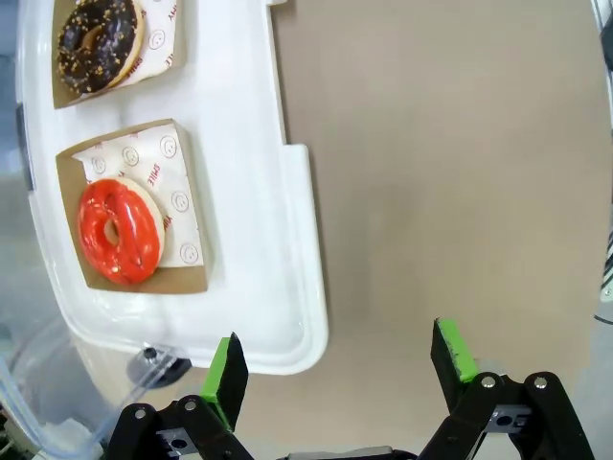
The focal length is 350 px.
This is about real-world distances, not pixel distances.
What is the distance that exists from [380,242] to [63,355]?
38.8 centimetres

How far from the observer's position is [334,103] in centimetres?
23.1

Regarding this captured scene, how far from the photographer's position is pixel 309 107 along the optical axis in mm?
235

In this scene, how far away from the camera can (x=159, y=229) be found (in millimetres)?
263

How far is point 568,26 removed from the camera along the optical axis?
0.173 metres

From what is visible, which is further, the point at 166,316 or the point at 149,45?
the point at 166,316

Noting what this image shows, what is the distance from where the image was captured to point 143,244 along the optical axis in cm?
25.6

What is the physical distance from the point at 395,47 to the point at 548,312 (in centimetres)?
24.7

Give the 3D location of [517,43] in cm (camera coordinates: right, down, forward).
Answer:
(15.3, -13.8, 18.9)

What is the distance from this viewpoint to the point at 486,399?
0.082 metres

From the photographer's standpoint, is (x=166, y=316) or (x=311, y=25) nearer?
(x=311, y=25)

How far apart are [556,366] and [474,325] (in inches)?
4.45

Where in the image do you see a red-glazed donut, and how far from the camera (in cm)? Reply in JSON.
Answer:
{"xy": [120, 231], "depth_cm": 25.4}

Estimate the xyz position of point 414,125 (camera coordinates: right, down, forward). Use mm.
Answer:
(76, -76, 224)

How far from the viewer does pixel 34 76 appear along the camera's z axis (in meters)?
0.262

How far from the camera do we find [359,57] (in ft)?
0.714

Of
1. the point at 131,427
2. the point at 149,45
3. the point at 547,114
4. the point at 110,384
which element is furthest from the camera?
the point at 110,384

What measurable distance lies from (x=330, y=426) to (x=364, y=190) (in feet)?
0.790
